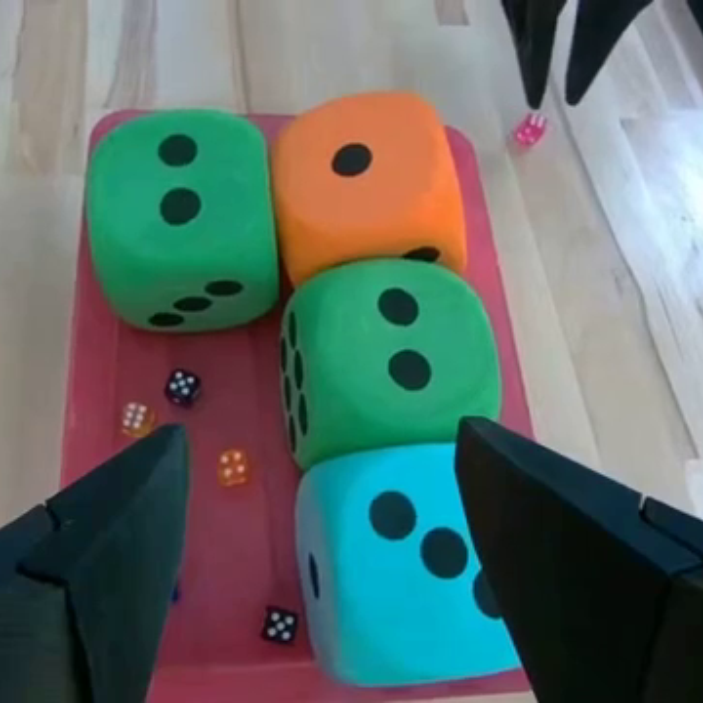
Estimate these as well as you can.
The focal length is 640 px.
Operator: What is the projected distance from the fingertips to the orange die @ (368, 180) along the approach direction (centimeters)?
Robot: That'd be 18.1 cm.
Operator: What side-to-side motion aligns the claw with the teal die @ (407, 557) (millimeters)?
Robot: My estimate is 34 mm to the right.
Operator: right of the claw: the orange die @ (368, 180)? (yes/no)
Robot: yes
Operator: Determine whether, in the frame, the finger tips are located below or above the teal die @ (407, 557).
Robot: In the frame, the finger tips are above the teal die @ (407, 557).
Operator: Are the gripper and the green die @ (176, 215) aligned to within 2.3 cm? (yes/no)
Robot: no
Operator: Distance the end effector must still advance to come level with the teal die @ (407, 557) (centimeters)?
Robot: 8.3 cm ahead.
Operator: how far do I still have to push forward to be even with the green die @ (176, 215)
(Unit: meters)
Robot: Around 0.168 m forward.
